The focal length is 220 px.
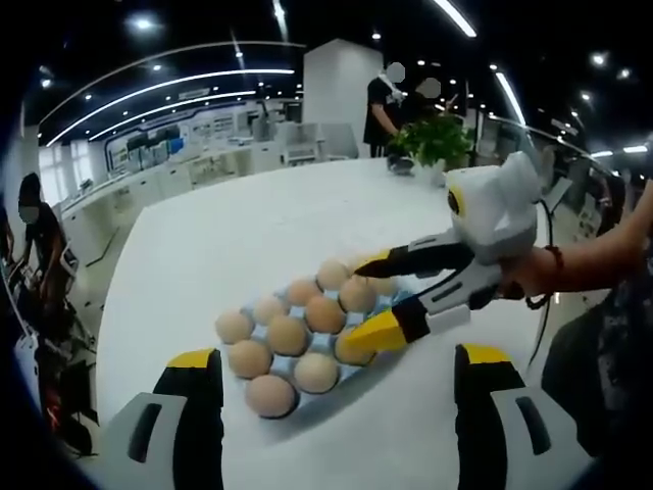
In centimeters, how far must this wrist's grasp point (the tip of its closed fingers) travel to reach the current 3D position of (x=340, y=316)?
11.2

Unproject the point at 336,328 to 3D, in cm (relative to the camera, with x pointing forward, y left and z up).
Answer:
(22.5, -0.2, -8.6)

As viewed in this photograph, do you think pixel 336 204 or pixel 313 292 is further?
pixel 336 204

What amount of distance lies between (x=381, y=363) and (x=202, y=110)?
663.4 cm

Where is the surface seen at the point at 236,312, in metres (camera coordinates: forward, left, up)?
(0.223, 0.113, -0.074)

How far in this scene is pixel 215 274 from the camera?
0.353m

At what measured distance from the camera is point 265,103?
15.506 feet

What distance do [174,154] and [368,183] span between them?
7.918 ft

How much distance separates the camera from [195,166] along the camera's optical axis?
211.4cm

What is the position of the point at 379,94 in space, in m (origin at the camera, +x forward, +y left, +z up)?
(1.323, -0.339, 1.172)

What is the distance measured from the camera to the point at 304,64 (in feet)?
9.857

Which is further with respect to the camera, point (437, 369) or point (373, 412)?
point (437, 369)

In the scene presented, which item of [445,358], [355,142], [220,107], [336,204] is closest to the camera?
[445,358]

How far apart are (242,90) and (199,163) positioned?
399.5 centimetres

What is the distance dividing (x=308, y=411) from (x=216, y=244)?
39.8 cm

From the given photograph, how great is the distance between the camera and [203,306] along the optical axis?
0.940 feet

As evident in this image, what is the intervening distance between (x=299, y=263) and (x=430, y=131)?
0.782 meters

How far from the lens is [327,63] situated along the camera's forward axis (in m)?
2.671

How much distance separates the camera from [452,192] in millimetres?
149

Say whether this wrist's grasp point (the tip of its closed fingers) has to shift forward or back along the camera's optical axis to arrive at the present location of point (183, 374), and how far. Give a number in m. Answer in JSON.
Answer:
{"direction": "back", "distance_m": 0.057}

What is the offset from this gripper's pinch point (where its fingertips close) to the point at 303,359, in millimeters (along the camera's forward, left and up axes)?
(60, 27, -54)

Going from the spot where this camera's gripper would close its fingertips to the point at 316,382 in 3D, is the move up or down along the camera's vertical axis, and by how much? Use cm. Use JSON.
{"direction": "down", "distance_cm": 6.6}

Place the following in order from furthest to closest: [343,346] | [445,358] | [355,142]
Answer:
[355,142]
[445,358]
[343,346]

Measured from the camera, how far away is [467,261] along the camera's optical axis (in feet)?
0.572

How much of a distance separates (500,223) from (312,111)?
13.747ft

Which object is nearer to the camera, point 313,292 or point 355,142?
point 313,292

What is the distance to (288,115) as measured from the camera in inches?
195.41
